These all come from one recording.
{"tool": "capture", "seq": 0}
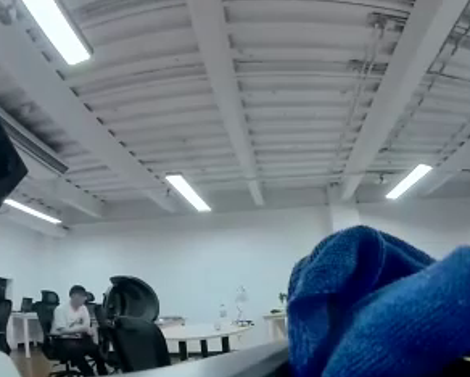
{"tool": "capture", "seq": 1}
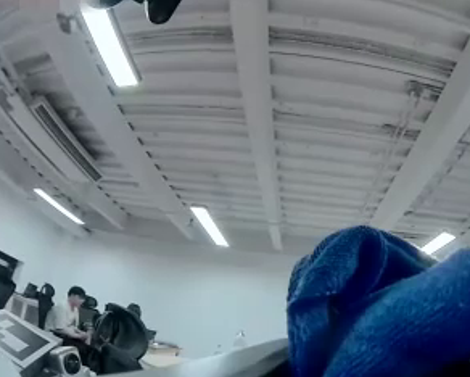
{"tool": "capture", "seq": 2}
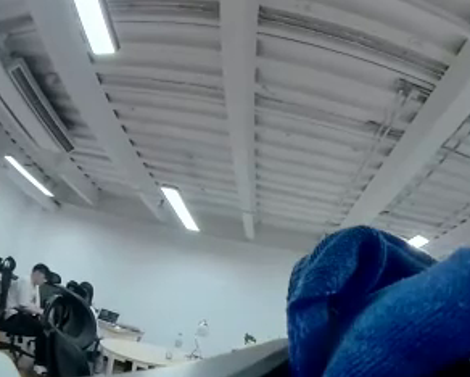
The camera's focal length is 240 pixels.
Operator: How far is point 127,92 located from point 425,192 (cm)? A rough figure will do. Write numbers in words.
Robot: Three hundred forty-seven centimetres
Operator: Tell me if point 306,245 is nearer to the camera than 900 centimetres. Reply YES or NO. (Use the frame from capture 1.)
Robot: YES
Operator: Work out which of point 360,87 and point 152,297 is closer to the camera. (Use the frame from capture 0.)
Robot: Point 152,297
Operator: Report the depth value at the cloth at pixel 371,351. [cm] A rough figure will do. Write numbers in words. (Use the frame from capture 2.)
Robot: Five centimetres
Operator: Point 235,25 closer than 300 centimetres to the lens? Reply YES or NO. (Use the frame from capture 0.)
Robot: YES
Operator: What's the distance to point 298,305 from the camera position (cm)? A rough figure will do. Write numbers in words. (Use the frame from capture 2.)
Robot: Eight centimetres
